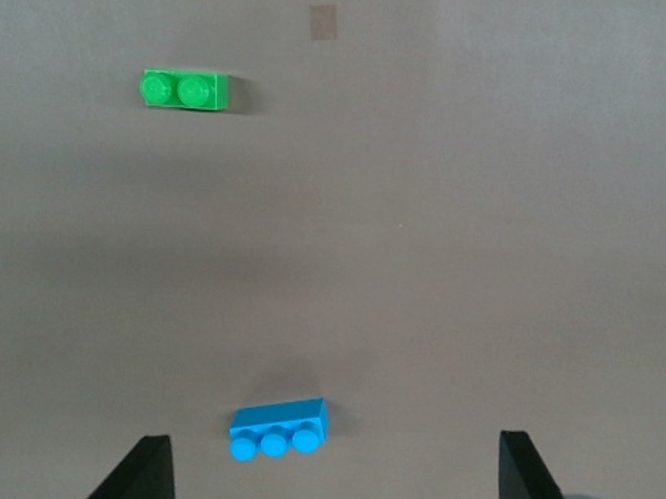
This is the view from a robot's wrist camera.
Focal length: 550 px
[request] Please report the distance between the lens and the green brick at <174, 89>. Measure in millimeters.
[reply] around 481 millimeters
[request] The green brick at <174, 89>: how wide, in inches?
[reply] around 1.2 inches
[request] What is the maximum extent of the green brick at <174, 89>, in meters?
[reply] around 0.074 meters
